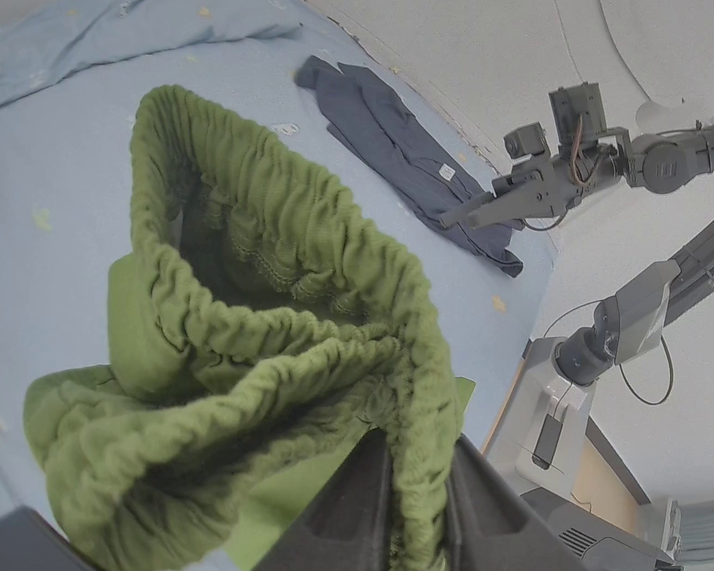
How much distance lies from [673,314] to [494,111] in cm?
68.9

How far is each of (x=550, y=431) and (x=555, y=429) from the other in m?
0.011

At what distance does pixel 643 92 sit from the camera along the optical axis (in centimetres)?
36.1

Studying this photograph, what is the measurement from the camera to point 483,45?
57.3cm

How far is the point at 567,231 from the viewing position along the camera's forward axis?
2.188ft

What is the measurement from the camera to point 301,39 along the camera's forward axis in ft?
2.090

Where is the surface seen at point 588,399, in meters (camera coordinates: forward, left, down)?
(0.350, -0.374, 0.195)

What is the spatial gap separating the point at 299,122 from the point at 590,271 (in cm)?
86.0

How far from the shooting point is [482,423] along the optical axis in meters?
0.340

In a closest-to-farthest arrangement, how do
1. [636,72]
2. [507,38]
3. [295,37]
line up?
[636,72], [507,38], [295,37]

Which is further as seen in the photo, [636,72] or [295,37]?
[295,37]

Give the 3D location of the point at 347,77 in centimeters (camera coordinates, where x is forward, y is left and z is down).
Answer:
(55.4, 3.9, -46.5)

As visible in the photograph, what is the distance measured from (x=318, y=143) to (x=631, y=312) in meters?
0.558

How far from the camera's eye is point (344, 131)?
50.2 centimetres

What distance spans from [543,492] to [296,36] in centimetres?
107.3

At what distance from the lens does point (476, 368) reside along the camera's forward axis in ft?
1.238

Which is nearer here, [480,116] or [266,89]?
[266,89]

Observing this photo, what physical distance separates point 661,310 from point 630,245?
1.619 ft

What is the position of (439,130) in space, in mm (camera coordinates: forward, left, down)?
(686, -211, -424)

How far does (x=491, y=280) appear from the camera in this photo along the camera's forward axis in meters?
0.480

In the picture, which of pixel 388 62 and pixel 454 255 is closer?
pixel 454 255

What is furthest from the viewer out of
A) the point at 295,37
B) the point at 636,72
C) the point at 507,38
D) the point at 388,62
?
the point at 388,62

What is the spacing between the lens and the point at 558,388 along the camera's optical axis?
36.7 centimetres
